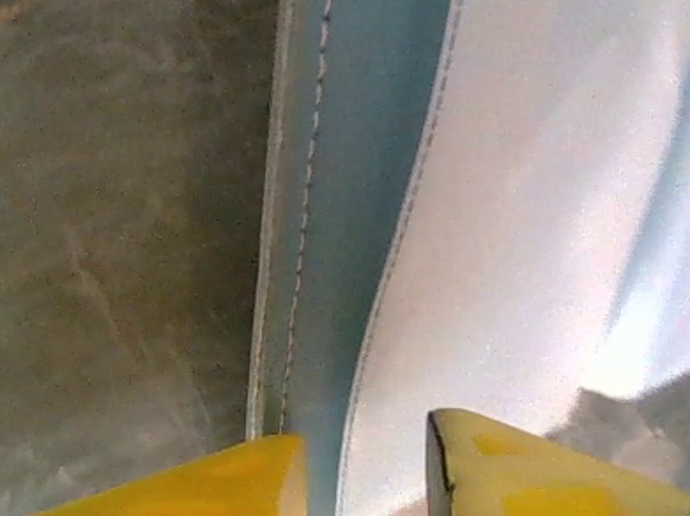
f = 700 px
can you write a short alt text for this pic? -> a close-up from a gripper camera of stitched, pale and blue fabric-like material lying beside a dark, mottled surface.
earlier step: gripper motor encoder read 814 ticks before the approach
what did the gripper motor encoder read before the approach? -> it read 814 ticks before the approach.
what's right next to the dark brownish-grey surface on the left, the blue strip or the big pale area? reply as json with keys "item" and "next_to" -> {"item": "blue strip", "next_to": "dark brownish-grey surface"}
Do the fingers need to come up or go down in the wrist cam's view to aim at the point seen at column 542, row 136? -> Up
What is the distance between the camera and the point seen at column 542, row 136, in cm? Roughly is fine. -> 10 centimetres
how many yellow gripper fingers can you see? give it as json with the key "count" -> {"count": 2}
